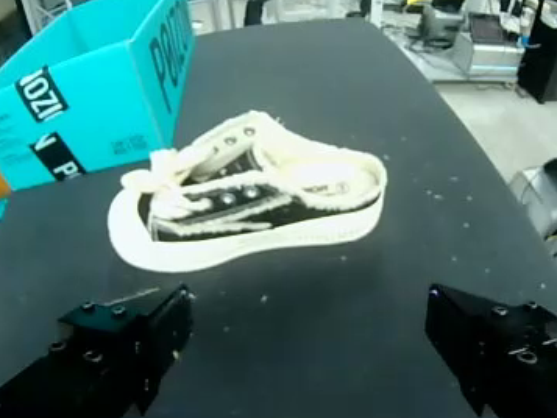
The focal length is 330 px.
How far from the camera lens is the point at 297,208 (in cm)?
25.0

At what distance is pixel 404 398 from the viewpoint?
204 millimetres

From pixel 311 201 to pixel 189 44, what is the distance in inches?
19.51

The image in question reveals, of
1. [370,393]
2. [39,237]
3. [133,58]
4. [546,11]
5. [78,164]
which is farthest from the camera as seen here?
[546,11]

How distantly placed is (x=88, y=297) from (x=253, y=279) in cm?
17.1

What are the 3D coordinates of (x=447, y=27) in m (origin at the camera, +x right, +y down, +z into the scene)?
(1.178, -1.271, 1.850)

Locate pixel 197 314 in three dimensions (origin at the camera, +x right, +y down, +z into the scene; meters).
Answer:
(-0.070, 0.091, 0.268)

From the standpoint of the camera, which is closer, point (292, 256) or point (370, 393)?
point (370, 393)

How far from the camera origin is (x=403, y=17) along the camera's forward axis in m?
2.431

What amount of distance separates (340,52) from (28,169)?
550 mm

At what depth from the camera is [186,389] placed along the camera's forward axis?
227 mm

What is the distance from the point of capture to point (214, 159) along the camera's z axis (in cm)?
27.9

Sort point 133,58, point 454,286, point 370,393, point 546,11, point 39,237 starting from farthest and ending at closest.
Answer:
point 546,11 → point 39,237 → point 133,58 → point 454,286 → point 370,393

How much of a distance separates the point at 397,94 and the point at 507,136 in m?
1.427

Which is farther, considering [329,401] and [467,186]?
[467,186]

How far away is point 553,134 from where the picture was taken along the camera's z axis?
138.8 cm

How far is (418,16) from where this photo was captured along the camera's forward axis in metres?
2.509

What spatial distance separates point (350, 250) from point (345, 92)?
263 mm

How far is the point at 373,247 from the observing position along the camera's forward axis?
0.953ft

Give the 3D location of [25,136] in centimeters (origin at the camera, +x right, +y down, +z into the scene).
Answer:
(-33.1, -8.2, 32.7)

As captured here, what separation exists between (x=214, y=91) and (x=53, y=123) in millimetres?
252

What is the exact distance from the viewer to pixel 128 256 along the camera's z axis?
0.928ft

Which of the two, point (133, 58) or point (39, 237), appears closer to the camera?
point (133, 58)
